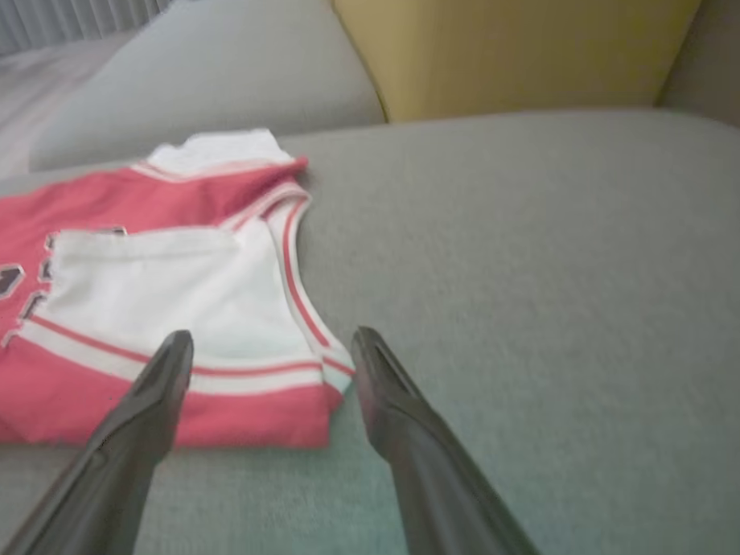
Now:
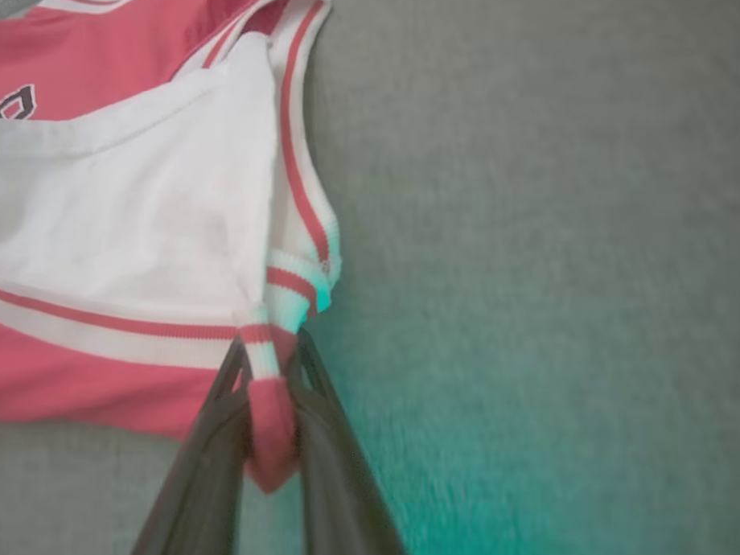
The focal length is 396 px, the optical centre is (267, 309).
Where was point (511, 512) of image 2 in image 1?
out of view
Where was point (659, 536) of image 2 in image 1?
out of view
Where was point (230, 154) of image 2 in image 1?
[276, 315]
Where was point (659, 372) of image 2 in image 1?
[558, 503]
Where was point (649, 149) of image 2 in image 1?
[550, 353]
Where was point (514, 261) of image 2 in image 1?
[464, 417]
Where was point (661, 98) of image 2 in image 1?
[558, 321]
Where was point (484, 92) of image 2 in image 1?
[446, 300]
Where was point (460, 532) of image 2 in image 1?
out of view
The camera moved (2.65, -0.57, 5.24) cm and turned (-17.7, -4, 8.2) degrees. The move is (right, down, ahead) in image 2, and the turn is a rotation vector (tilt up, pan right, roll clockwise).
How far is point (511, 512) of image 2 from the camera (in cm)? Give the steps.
Match in image 1: out of view, so can't triangulate
Depth by eye ≈ 9.3 cm
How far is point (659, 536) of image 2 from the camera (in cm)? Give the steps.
Match in image 1: out of view, so can't triangulate
Depth by eye ≈ 8.3 cm
